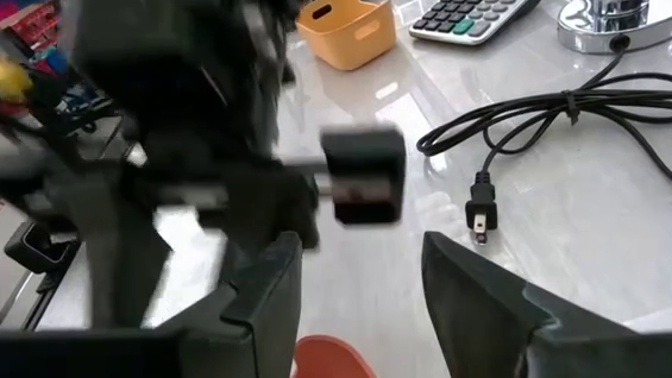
distance from the surface at [106, 60] to the power plug located at [481, 208]	21.3 cm
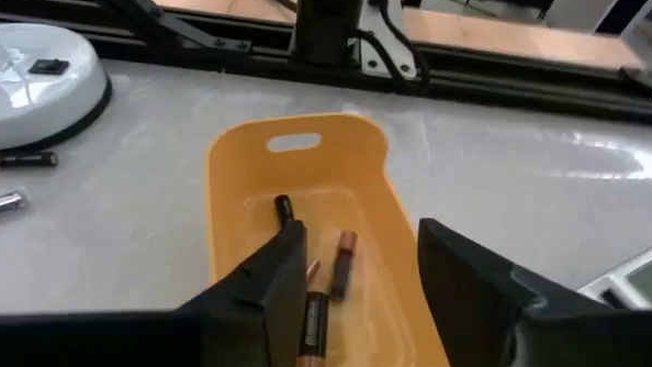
distance from the white disc located at [30, 77] to the surface at [299, 303]	27.2 cm
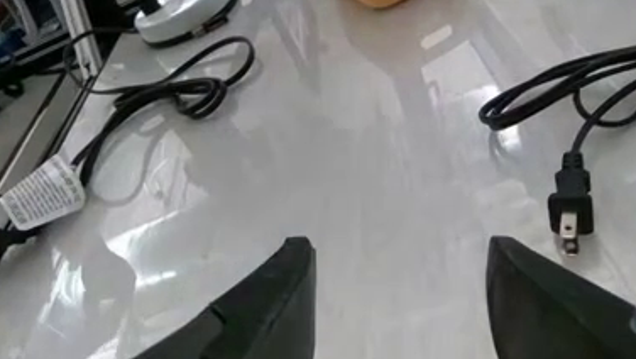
distance from the surface at [379, 11] to the surface at [623, 246]	33.3 cm
